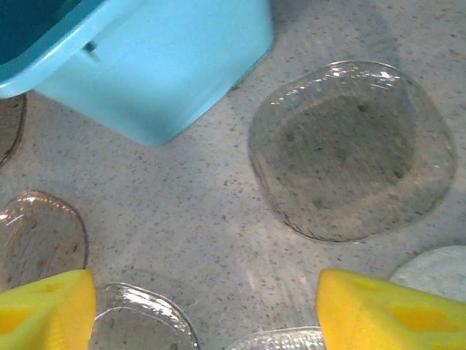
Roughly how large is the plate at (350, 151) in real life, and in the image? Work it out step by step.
Real size ~ 15.5 cm
Edges: (261, 194), (438, 111)
Size in the image = sqrt((438 - 261)**2 + (194 - 111)**2) = 195 px
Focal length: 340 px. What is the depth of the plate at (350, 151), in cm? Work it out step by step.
Depth = focal length * real size / size in the image = 340 * 15.5 / 195 = 27.0 cm
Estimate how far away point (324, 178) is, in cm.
28.3
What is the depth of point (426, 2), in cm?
29.6
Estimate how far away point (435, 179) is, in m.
0.254
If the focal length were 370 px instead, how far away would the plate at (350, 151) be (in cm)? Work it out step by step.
Depth = focal length * real size / size in the image = 370 * 15.5 / 195 = 29.4 cm
